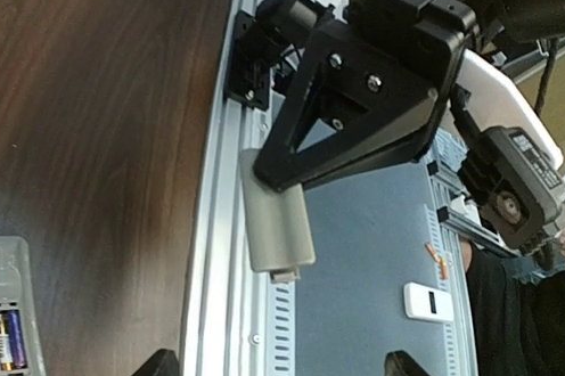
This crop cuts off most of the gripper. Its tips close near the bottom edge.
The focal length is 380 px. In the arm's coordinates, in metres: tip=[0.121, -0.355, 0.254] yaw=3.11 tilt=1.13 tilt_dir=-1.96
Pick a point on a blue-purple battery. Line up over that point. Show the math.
Blue-purple battery: at (13, 315)
Spot straight below the gripper: (98, 372)
Offset right in the picture ≈ -0.078 m
Offset up in the picture ≈ 0.027 m
Picture right, in the arm's axes = (cos(yaw), sin(yaw)) = (cos(3.11), sin(3.11)) = (-1.000, 0.032)
Picture up, in the arm's axes = (-sin(yaw), cos(yaw)) = (-0.032, -1.000)
Move = offset right × picture right + offset up × picture up = -0.078 × (-1.000, 0.032) + 0.027 × (-0.032, -1.000) = (0.077, -0.029) m
Goal = tip + move = (0.121, -0.355) + (0.077, -0.029) = (0.198, -0.384) m
Distance to move = √(0.077² + (-0.029)²) = 0.082 m
Lined up already (within 0.02 m)? 0.082 ≥ 0.02, so no
